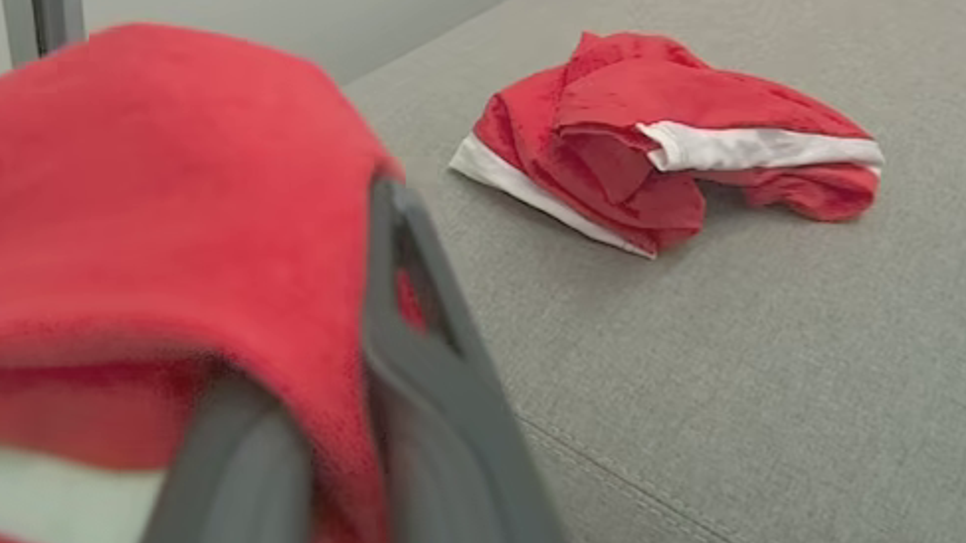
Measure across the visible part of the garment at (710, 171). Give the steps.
Physical size ≈ 19.2 cm
Endpoints: (506, 87), (827, 219)
Size in the image = √((827 - 506)² + (219 - 87)²) = 347 px
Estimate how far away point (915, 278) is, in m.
0.51
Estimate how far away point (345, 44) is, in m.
1.14
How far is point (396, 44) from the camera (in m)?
1.24
